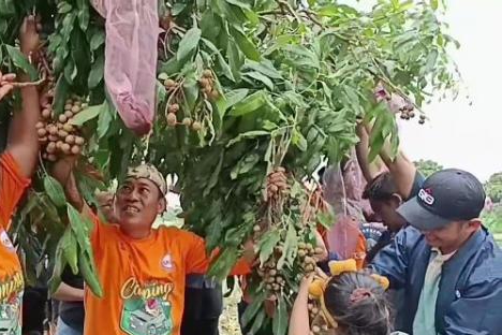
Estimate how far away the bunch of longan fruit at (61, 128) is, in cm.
149.7
